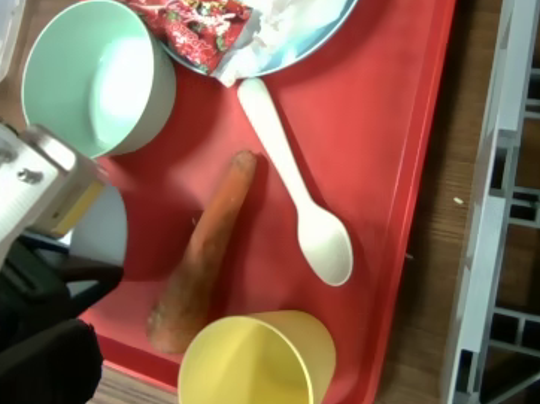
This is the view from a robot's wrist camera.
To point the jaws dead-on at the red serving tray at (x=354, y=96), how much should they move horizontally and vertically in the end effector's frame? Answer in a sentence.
The gripper should go 20 mm to the right and 23 mm down.
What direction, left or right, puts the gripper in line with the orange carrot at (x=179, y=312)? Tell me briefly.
Left, that's it.
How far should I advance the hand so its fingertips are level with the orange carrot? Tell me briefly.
About 175 mm, forward only.
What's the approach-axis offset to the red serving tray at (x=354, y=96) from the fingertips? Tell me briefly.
Around 251 mm to go.
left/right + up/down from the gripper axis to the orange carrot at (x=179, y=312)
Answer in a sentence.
The gripper should go 94 mm to the left and 146 mm down.
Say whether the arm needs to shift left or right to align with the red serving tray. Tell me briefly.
Confirmed: right.
